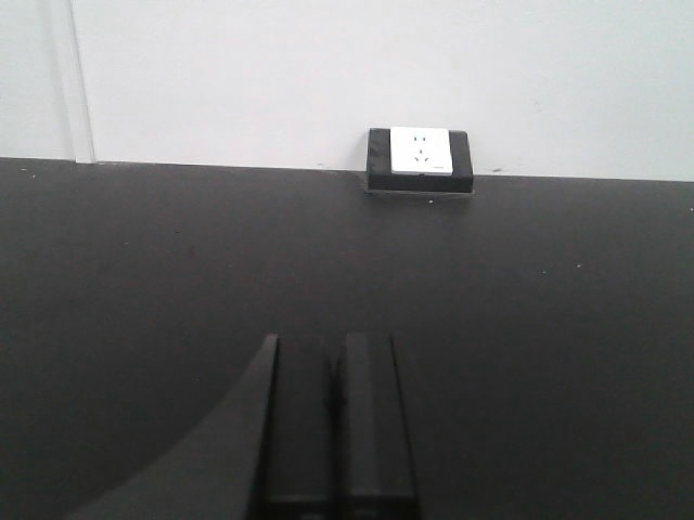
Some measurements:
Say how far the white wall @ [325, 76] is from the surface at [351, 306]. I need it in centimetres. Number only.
42.2

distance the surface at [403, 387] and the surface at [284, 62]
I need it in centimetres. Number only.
72.8

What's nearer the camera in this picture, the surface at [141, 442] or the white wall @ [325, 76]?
surface at [141, 442]

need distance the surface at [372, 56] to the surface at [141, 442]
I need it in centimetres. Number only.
60.3

